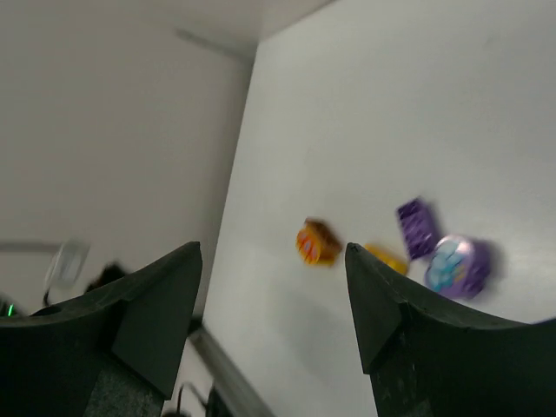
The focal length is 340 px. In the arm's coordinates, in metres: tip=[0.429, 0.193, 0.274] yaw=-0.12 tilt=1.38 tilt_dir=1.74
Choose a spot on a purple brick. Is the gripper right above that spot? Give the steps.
Purple brick: pixel (421, 238)
Where the gripper would land: (530, 288)
Offset right in the image ≈ -0.081 m
Offset up in the image ≈ 0.058 m
Image right, in the arm's axes = (cos(yaw), sin(yaw)) = (cos(-0.12), sin(-0.12)) = (0.993, -0.120)
Image up, in the arm's axes = (-sin(yaw), cos(yaw)) = (0.120, 0.993)
Move = offset right · image right + offset up · image up = -0.081 · (0.993, -0.120) + 0.058 · (0.120, 0.993) = (-0.073, 0.067) m
Goal = tip + move = (0.429, 0.193) + (-0.073, 0.067) = (0.356, 0.260) m
Distance to move = √((-0.073)² + 0.067²) = 0.099 m
Lined up (within 0.02 m)? 0.099 ≥ 0.02, so no
